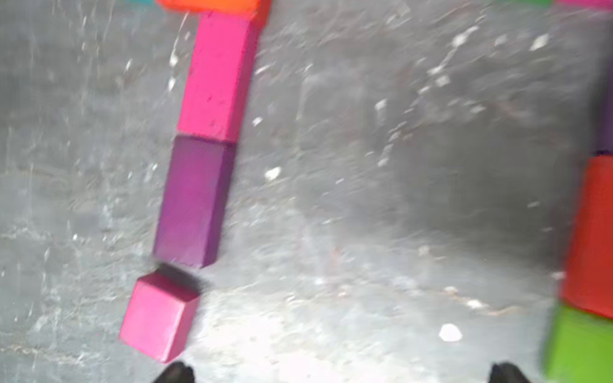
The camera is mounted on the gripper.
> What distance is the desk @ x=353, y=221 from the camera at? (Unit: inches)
8 inches
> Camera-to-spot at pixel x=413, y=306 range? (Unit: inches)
8 inches
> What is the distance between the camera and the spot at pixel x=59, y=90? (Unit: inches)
10 inches
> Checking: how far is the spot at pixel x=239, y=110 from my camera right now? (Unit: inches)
9 inches
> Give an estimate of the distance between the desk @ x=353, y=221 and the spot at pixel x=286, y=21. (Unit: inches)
4 inches
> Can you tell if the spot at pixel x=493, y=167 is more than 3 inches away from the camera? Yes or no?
yes
